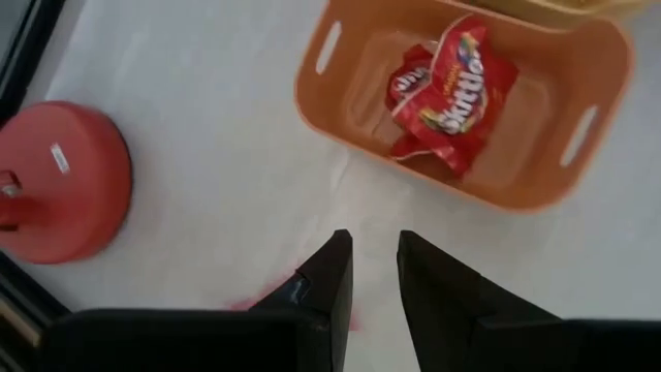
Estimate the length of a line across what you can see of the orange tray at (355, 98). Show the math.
Physical span ≈ 15.7 cm
Edge pixels: (320, 22), (604, 133)
Span in the image = √((604 - 320)² + (133 - 22)²) = 305 px
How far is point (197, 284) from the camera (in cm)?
27.3
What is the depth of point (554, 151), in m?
0.191
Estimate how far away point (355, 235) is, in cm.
24.1
